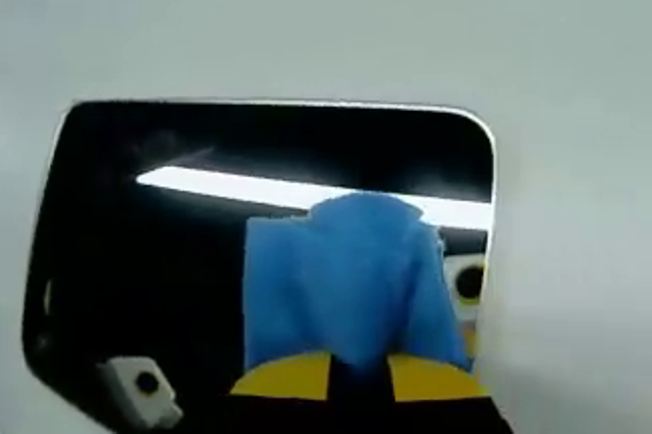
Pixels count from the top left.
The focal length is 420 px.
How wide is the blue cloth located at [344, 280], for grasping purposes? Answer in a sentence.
I'd estimate 5.9 cm.
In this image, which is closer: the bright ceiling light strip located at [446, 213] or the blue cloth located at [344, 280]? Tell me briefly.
The blue cloth, I think.
